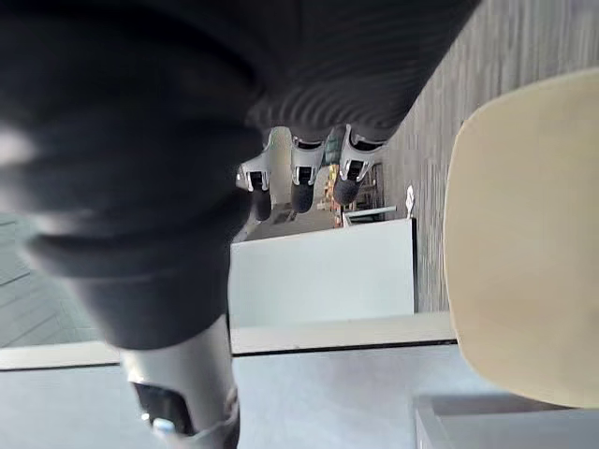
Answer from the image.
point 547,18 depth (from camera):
31.9 inches
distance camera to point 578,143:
11.7 inches
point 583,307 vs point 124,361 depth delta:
10.7 inches
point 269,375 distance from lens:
23.9 inches
